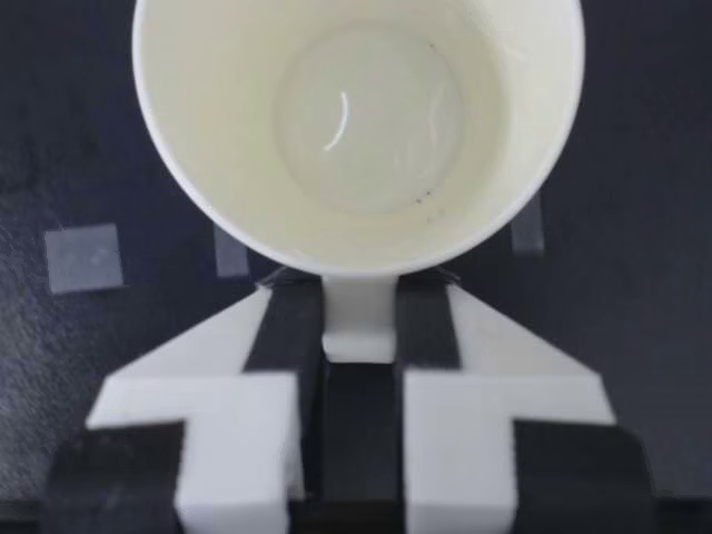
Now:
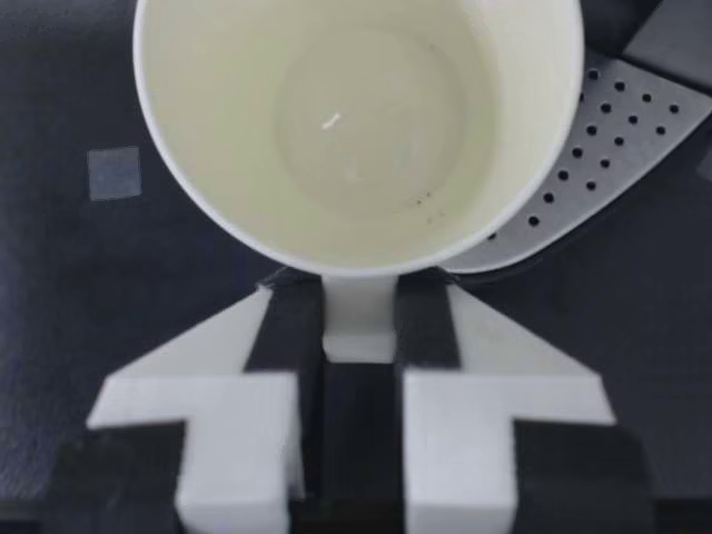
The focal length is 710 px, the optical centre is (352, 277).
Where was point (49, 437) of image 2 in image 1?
out of view
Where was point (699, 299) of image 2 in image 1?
out of view
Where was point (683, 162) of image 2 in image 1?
out of view
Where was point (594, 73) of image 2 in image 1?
out of view
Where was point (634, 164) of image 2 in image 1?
out of view
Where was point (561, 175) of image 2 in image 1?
out of view
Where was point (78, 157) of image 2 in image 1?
out of view
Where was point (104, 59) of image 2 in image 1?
out of view
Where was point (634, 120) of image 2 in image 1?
out of view
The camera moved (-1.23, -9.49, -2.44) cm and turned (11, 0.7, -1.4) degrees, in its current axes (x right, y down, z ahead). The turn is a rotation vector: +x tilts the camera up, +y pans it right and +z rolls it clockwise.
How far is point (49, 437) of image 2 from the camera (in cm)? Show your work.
Match in image 1: out of view, so can't triangulate
Depth ≈ 25.0 cm
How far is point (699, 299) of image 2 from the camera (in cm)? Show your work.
Match in image 1: out of view, so can't triangulate
Depth ≈ 25.0 cm
